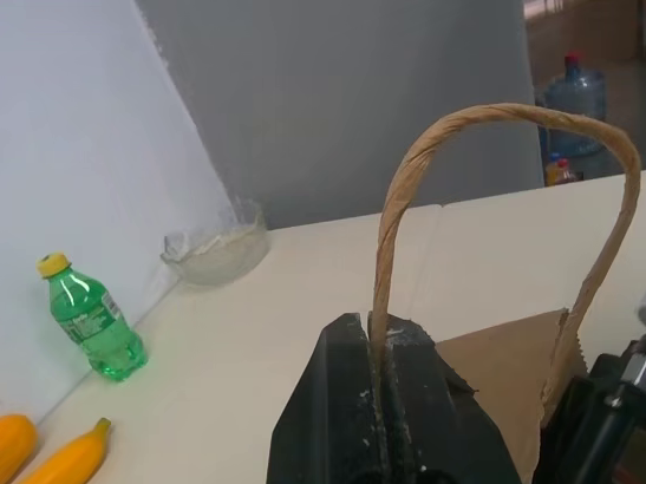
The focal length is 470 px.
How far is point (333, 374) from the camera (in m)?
0.070
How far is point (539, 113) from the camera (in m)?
0.078
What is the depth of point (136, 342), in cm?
57.0
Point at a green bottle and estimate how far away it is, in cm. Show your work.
Pixel: (83, 307)
Edges: (45, 256), (131, 372)
Size in pixels = √((131 - 45)² + (372 - 256)²) = 144 px
True size ≈ 16.4 cm
Depth = focal length × true size / size in pixels = 470 × 16.4 / 144 = 53.5 cm
